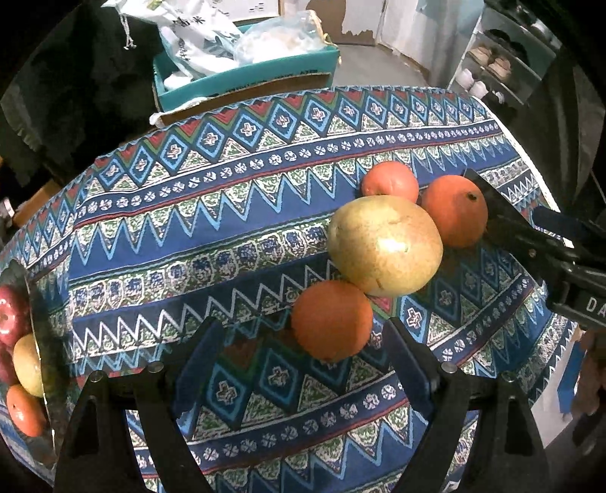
the orange persimmon seen at (x=455, y=212) depth from viewpoint = 0.14 m
the tabletop seen at (x=227, y=212) range from camera = 0.17 m
straight-line distance the orange persimmon seen at (x=455, y=212) to the teal box seen at (x=246, y=82) = 0.38 m
direct distance the small reddish fruit seen at (x=390, y=182)–the spot at pixel (x=183, y=321) = 0.17 m
sensor-to-small reddish fruit seen at (x=390, y=182) distance = 0.15 m
point-to-point distance the large yellow pear seen at (x=384, y=245)–the tabletop seen at (x=227, y=212) = 0.12 m
the teal box seen at (x=246, y=82) range from camera = 0.31 m
which farther the spot at pixel (x=350, y=57) or the large yellow pear seen at (x=384, y=245) = The spot at pixel (x=350, y=57)
